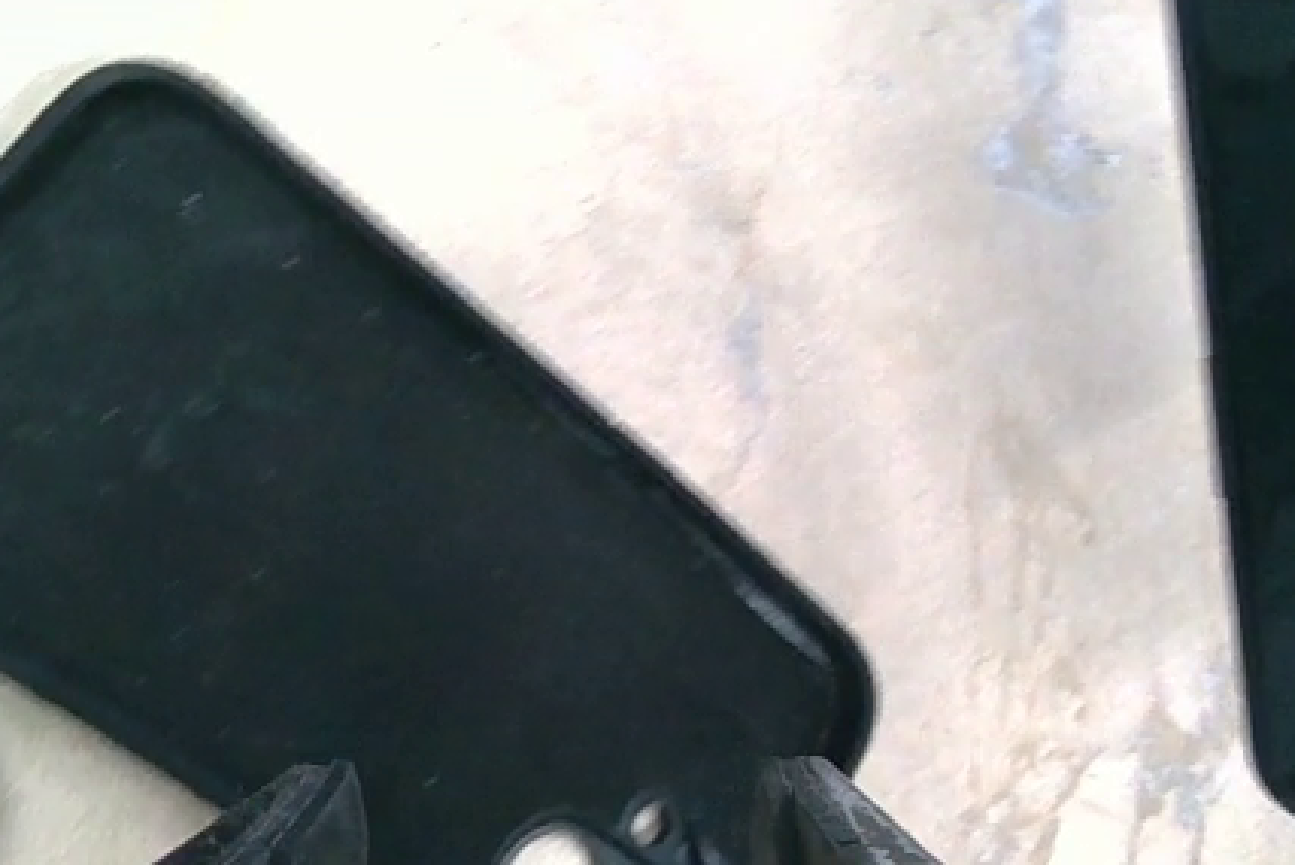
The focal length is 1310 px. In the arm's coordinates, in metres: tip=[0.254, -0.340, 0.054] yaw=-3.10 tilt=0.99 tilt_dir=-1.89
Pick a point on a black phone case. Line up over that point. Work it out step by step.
Black phone case: pixel (171, 441)
Going straight down, the gripper lands at: (434, 761)
Offset right in the image ~ -0.037 m
Offset up in the image ~ 0.043 m
Image right, in the arm's axes = (cos(yaw), sin(yaw)) = (cos(-3.10), sin(-3.10)) = (-0.999, -0.042)
Image up, in the arm's axes = (-sin(yaw), cos(yaw)) = (0.042, -0.999)
Move = offset right * image right + offset up * image up = -0.037 * (-0.999, -0.042) + 0.043 * (0.042, -0.999) = (0.039, -0.041) m
Goal = tip + move = (0.254, -0.340) + (0.039, -0.041) = (0.293, -0.381) m
Distance to move = sqrt(0.039**2 + (-0.041)**2) = 0.057 m
Lined up before moving (within 0.02 m)? 0.057 >= 0.02, so no
